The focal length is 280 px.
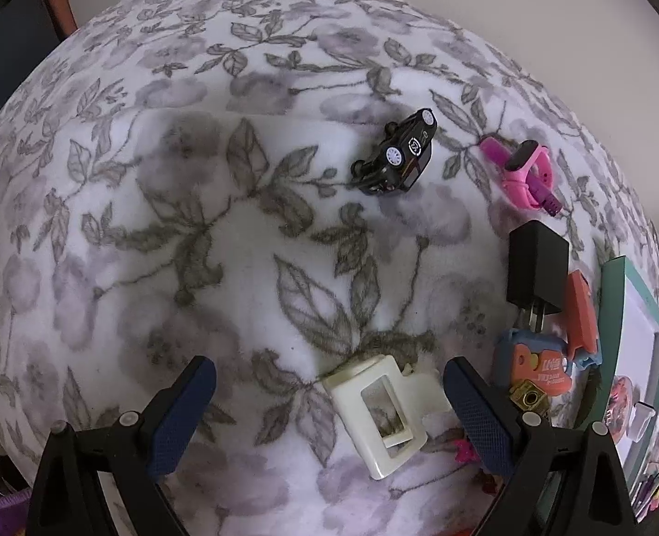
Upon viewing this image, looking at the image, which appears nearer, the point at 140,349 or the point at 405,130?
the point at 140,349

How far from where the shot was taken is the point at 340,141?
0.170 meters

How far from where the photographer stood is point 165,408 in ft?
0.230

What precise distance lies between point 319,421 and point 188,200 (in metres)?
0.142

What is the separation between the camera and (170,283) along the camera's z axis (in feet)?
0.448

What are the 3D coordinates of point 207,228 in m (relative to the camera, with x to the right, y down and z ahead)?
(-0.068, -0.022, 0.147)

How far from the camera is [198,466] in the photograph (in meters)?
0.114

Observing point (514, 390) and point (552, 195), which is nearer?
point (514, 390)

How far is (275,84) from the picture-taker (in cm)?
17.9

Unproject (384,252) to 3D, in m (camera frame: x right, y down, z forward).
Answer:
(0.031, -0.009, 0.157)

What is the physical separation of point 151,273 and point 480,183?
0.732ft

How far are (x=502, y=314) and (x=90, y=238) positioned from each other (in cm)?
27.3

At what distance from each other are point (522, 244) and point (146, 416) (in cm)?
21.2

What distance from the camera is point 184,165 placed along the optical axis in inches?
6.04

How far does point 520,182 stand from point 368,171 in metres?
0.111

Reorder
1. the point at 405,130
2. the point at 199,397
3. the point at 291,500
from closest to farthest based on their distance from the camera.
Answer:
the point at 199,397
the point at 291,500
the point at 405,130

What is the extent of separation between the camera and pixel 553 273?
5.51 inches

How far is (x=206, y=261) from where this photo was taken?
5.60 inches

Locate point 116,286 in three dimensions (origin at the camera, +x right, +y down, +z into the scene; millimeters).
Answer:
(-124, 9, 131)

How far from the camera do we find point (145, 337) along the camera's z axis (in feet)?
0.418

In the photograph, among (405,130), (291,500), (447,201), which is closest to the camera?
(291,500)

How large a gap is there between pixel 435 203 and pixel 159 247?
0.170 meters

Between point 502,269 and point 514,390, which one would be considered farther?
point 502,269
